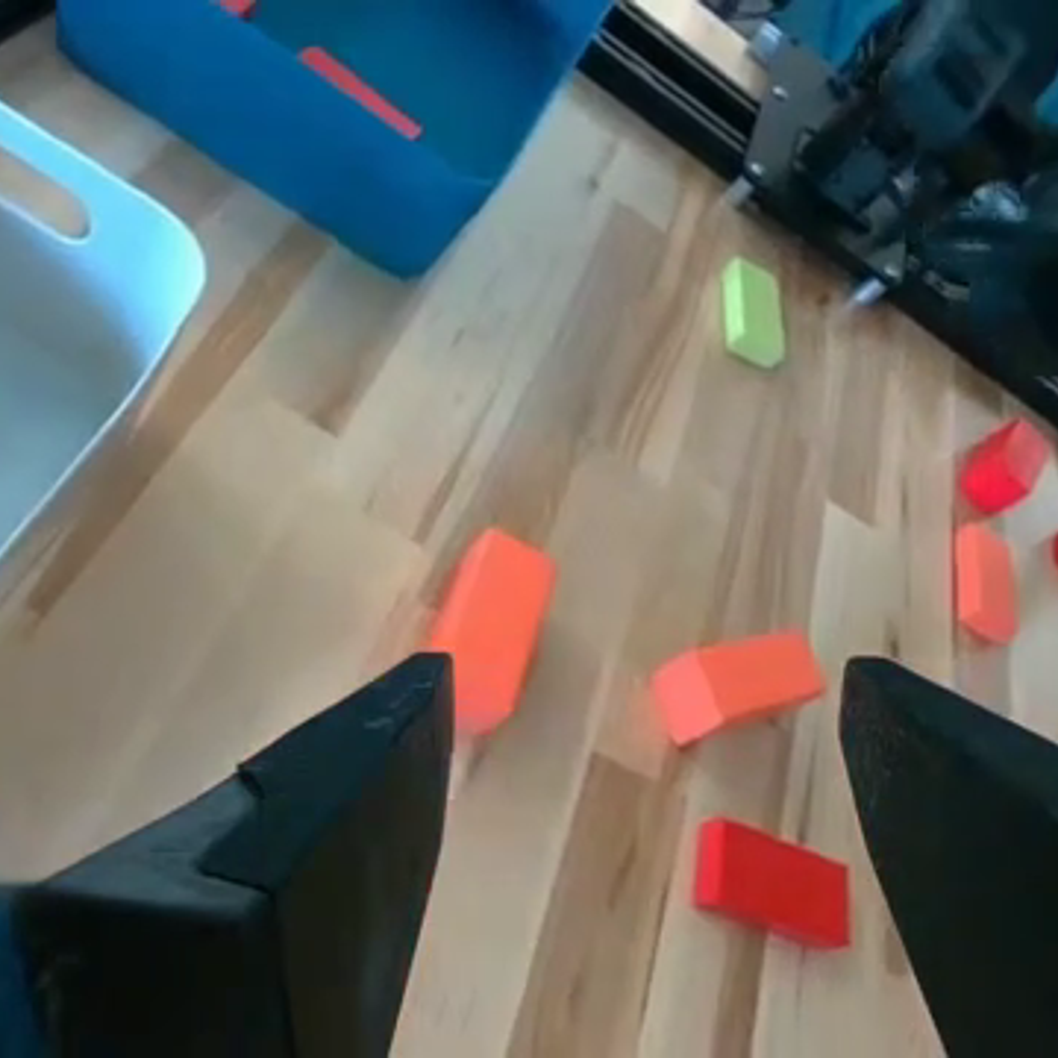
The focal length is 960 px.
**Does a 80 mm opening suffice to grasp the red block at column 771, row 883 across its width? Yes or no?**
yes

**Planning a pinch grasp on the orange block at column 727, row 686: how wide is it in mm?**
I'd estimate 29 mm.

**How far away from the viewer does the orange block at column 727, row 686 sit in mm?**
Depth: 356 mm.

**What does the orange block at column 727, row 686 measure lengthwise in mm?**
Probably 68 mm.

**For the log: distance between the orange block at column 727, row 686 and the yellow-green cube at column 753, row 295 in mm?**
It comes to 259 mm.

